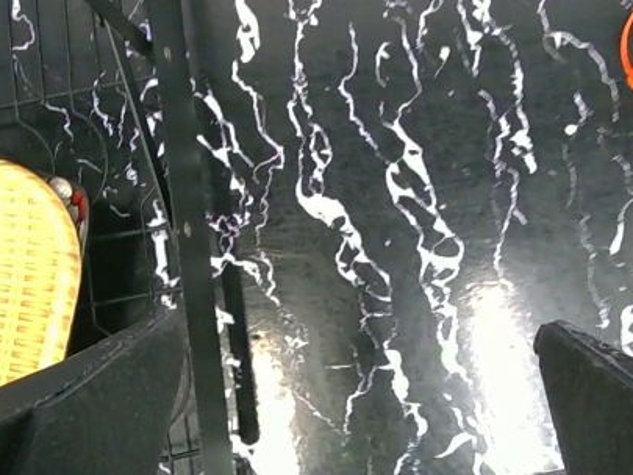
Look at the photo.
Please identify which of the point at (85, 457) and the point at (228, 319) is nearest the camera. The point at (85, 457).
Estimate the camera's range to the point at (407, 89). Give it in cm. 37.3 cm.
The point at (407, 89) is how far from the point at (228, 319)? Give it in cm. 17.6 cm.
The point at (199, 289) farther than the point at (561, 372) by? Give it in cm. 18.9 cm.
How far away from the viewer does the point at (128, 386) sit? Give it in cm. 11.4 cm.
